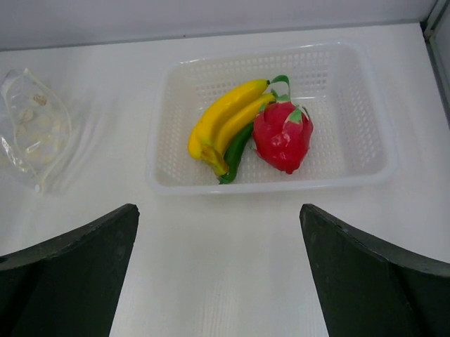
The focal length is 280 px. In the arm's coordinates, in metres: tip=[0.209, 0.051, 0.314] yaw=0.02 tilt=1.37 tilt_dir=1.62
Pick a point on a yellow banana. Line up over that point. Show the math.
Yellow banana: at (242, 95)
Going straight down, the gripper lands at: (252, 278)
Gap right in the image ~ 0.003 m
Gap up in the image ~ 0.287 m
Image right, in the arm's axes = (cos(yaw), sin(yaw)) = (cos(0.02), sin(0.02)) = (1.000, 0.020)
Image up, in the arm's axes = (-sin(yaw), cos(yaw)) = (-0.020, 1.000)
Move = gap right * image right + gap up * image up = 0.003 * (1.000, 0.020) + 0.287 * (-0.020, 1.000) = (-0.003, 0.287) m
Target = tip + move = (0.209, 0.051) + (-0.003, 0.287) = (0.206, 0.338) m
Distance to move = sqrt((-0.003)**2 + 0.287**2) = 0.287 m
Lined up to begin with (within 0.02 m)? 0.287 >= 0.02, so no
